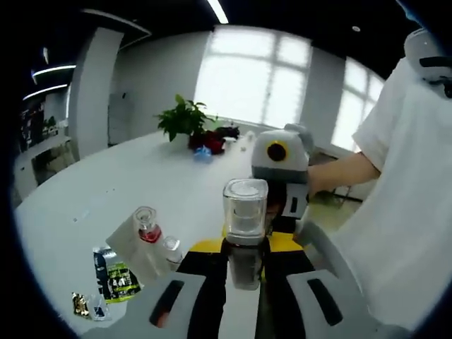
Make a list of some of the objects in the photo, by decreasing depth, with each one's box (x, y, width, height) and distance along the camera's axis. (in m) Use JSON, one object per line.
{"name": "dark red cloth", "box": [189, 131, 36, 24], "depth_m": 1.029}
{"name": "green potted plant", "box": [157, 95, 58, 47], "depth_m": 0.917}
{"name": "blue plastic wrapper", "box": [194, 146, 19, 17], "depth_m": 0.853}
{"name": "glass bottle with red liquid", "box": [133, 206, 37, 70], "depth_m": 0.203}
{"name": "white paper", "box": [106, 215, 51, 70], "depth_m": 0.138}

